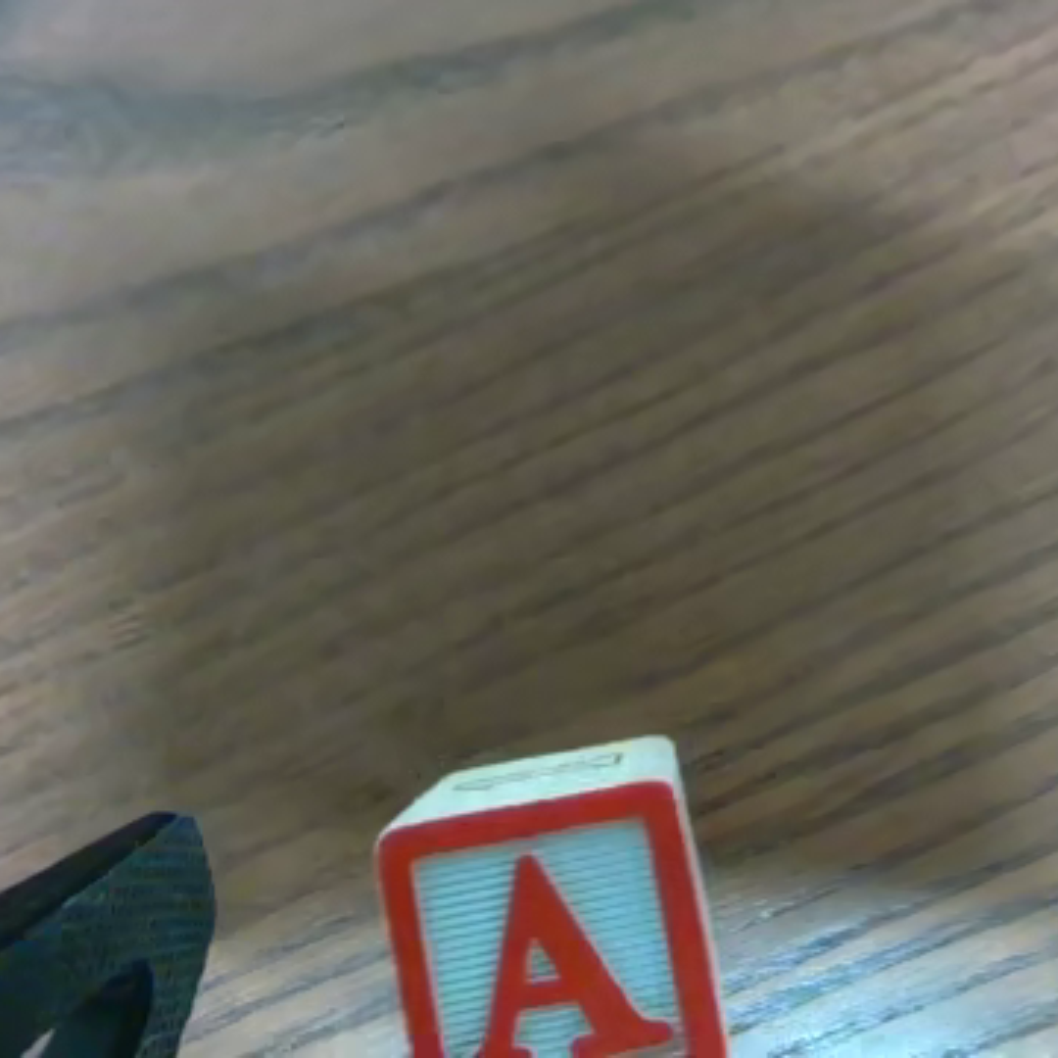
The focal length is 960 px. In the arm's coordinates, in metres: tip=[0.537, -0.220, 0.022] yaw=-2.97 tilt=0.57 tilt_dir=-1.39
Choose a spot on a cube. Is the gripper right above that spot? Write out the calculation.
Cube: pixel (553, 918)
Spot straight below the gripper: (624, 867)
Offset right in the image ≈ -0.007 m
Offset up in the image ≈ -0.004 m
Image right, in the arm's axes = (cos(yaw), sin(yaw)) = (cos(-2.97), sin(-2.97)) = (-0.985, -0.171)
Image up, in the arm's axes = (-sin(yaw), cos(yaw)) = (0.171, -0.985)
Move = offset right * image right + offset up * image up = -0.007 * (-0.985, -0.171) + (-0.004) * (0.171, -0.985) = (0.006, 0.005) m
New position = tip + move = (0.537, -0.220) + (0.006, 0.005) = (0.543, -0.215) m
Distance to move = sqrt(0.006^2 + 0.005^2) = 0.008 m
Lined up (within 0.02 m)? 0.008 < 0.02, so yes
